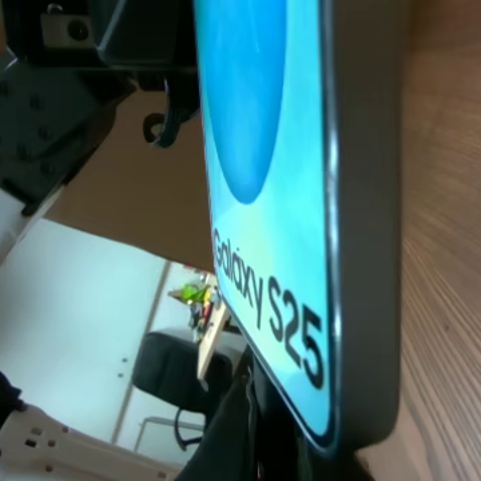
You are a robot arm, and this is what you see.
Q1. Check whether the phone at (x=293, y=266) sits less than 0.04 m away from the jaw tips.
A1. No

